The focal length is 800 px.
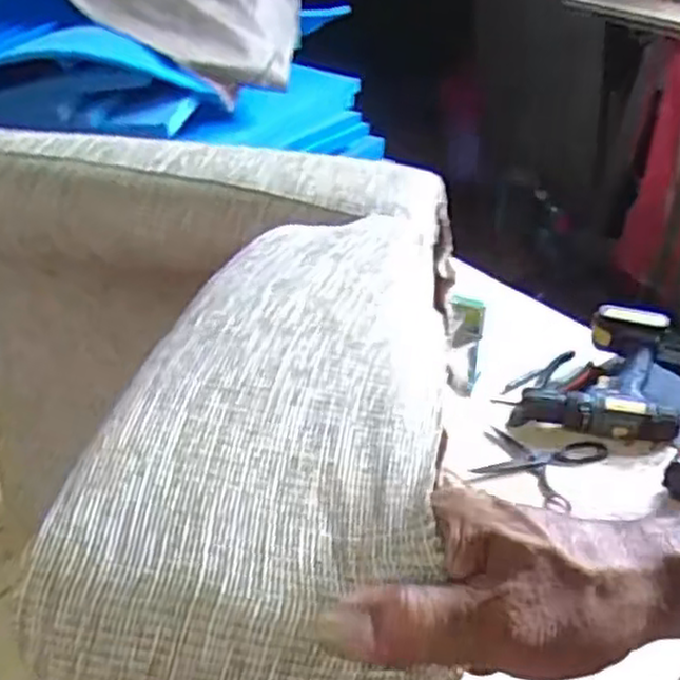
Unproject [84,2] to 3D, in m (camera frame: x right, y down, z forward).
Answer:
(-0.421, -0.561, 1.380)

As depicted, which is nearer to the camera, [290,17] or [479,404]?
[479,404]

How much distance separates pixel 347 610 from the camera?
27.8 centimetres

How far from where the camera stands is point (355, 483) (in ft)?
1.100

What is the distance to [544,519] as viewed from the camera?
28.4 centimetres

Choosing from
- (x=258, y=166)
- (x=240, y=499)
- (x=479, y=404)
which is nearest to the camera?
(x=240, y=499)

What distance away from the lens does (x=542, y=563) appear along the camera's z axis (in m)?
0.268

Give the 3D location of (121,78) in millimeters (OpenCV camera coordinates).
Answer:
(-347, -419, 1324)

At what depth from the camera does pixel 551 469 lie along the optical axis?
3.294 feet

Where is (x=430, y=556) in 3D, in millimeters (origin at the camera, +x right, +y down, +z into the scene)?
(33, 78, 286)

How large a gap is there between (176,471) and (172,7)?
1.233 metres

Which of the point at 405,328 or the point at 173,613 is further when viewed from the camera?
the point at 405,328

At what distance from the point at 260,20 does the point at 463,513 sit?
4.537 feet

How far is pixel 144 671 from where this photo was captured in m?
0.312

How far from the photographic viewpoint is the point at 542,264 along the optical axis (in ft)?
6.819

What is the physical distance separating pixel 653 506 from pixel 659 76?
40.77 inches

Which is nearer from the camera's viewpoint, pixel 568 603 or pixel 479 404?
pixel 568 603

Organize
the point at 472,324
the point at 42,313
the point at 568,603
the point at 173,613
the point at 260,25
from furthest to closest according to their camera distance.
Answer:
the point at 260,25, the point at 472,324, the point at 42,313, the point at 173,613, the point at 568,603

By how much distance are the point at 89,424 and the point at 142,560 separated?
2.000 feet

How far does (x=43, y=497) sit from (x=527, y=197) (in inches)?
60.77

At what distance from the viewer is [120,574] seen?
1.039 feet

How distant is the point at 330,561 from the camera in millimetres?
307

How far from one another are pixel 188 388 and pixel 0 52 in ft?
3.645
